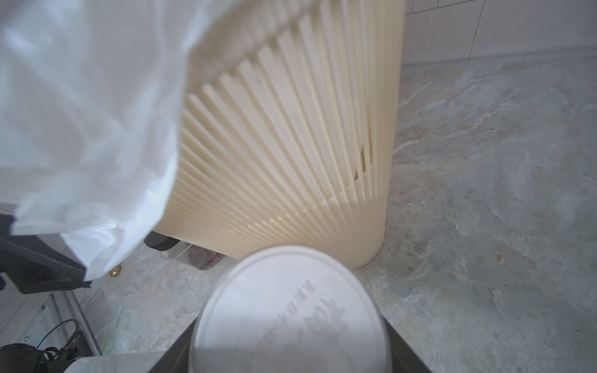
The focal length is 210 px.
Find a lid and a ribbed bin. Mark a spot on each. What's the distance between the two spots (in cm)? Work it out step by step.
Lid: at (289, 315), depth ≈ 7.0 cm
Ribbed bin: at (287, 134), depth ≈ 7.4 cm
Offset across the image ≈ 5.7 cm
Depth offset = 7.4 - 7.0 = 0.4 cm
Distance = √(offset across the image² + depth offset²) = √(5.7² + 0.4²) = 5.7 cm
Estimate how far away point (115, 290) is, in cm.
47.7
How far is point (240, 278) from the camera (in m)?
0.07
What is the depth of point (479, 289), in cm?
22.7
